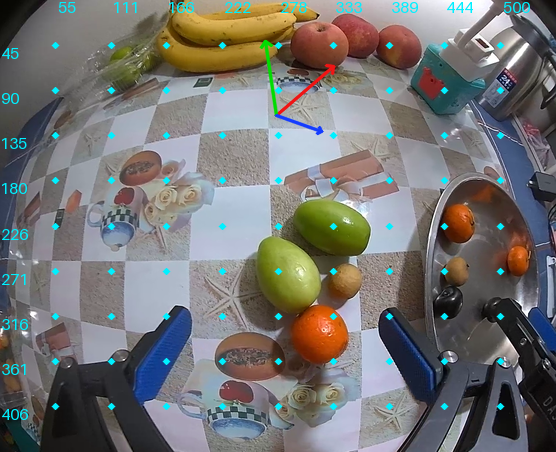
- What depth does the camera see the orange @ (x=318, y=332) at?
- Roughly 12.4 cm.
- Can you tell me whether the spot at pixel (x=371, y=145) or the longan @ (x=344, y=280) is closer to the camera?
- The longan @ (x=344, y=280).
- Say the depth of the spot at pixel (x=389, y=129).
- Roughly 21.1 cm.
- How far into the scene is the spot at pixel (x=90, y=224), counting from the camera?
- Roughly 17.6 cm.
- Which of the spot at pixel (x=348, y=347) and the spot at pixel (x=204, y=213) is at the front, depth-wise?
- The spot at pixel (x=348, y=347).
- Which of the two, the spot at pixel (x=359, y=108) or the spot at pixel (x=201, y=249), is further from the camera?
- The spot at pixel (x=359, y=108).
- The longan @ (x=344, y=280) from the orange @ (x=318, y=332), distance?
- Roughly 4.0 cm.
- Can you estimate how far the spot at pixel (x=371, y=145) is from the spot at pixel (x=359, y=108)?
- Roughly 5.5 cm.
